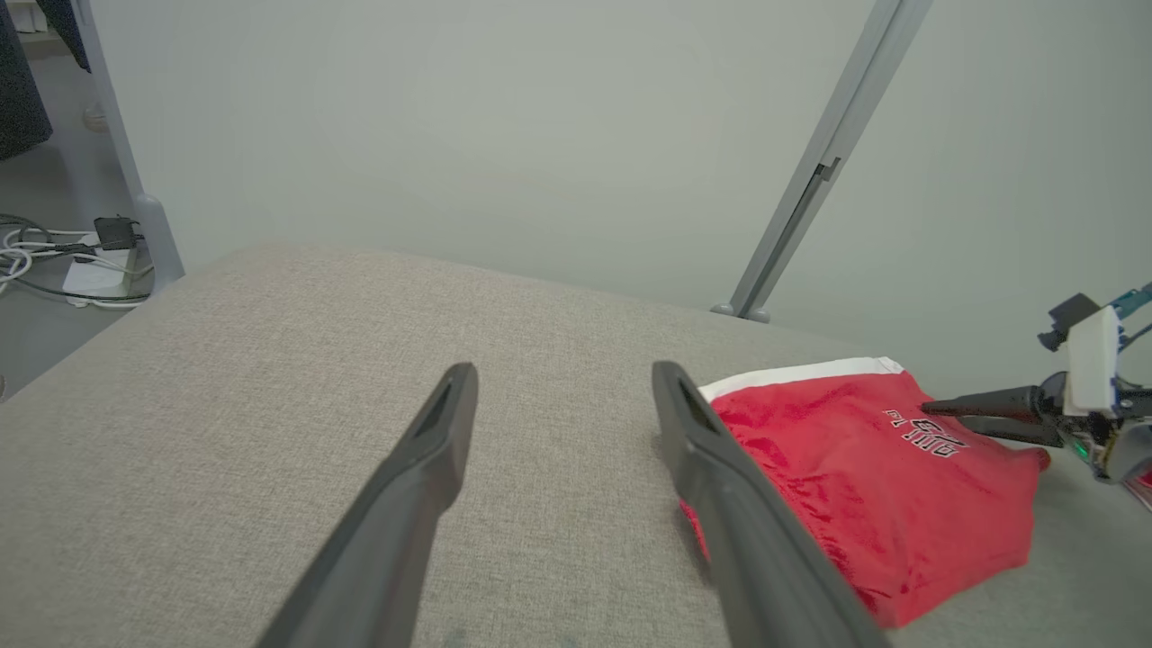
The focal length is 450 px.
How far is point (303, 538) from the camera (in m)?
0.194
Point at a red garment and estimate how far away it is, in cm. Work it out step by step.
Pixel: (905, 491)
Edges: (827, 363), (991, 575)
Size in the image = √((991 − 827)² + (575 − 363)²) = 268 px
Physical size ≈ 17.1 cm
Distance = focal length × physical size / size in the image = 450 × 17.1 / 268 = 28.7 cm
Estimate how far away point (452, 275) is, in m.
0.420
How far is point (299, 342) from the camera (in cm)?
29.9
